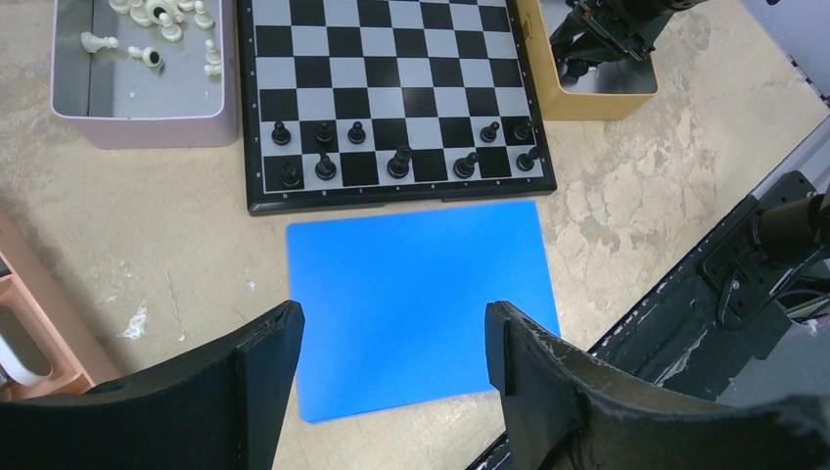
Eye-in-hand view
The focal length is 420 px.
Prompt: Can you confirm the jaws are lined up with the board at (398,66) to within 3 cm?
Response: no

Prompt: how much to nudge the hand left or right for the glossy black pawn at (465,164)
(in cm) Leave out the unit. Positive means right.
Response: 4.7

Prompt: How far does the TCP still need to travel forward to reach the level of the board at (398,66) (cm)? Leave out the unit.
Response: 30.6

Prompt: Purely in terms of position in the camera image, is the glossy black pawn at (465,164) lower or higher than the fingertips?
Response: higher

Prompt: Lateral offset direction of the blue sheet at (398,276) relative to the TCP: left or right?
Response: left

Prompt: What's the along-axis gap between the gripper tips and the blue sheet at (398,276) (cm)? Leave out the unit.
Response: 13.8

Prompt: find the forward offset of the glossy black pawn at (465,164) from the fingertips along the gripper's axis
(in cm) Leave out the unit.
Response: 22.2

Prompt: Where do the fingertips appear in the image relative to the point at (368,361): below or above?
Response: above

